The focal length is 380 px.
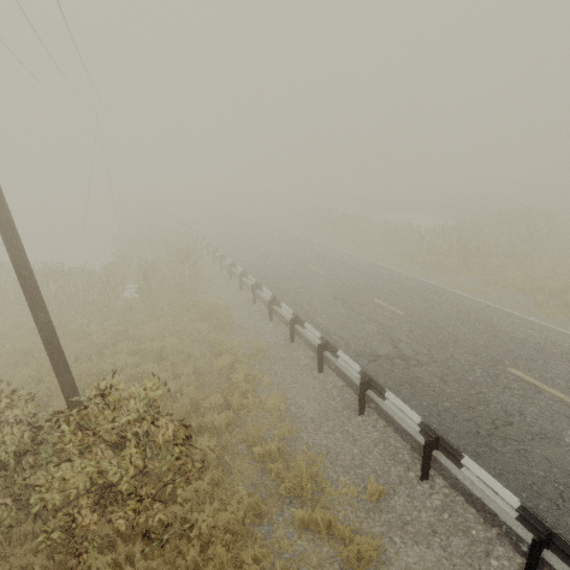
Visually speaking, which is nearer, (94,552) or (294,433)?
(94,552)

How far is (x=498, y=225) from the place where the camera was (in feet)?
80.3

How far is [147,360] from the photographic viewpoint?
34.6 ft

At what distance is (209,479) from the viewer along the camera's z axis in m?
6.82

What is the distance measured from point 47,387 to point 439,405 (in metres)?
10.0

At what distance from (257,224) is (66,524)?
32.1 meters

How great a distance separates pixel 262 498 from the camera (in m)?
6.59

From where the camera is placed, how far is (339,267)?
66.0 ft

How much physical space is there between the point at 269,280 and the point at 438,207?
26.2 meters

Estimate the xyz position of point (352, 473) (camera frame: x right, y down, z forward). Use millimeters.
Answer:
(1234, 3497, 7129)

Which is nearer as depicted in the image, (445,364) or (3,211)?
(3,211)

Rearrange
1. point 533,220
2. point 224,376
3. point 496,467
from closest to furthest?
1. point 496,467
2. point 224,376
3. point 533,220

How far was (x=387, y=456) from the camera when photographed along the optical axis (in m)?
7.55

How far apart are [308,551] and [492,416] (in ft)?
16.2

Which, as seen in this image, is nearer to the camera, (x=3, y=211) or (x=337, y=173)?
(x=3, y=211)

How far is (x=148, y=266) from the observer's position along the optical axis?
1783 cm

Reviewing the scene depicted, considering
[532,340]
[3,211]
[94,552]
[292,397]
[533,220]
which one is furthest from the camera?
[533,220]

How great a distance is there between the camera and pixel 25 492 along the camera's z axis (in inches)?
234

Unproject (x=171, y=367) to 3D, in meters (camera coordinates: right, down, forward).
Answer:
(-3.23, 2.33, 10.51)

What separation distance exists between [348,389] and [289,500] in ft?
12.2

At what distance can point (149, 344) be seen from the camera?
37.7 ft
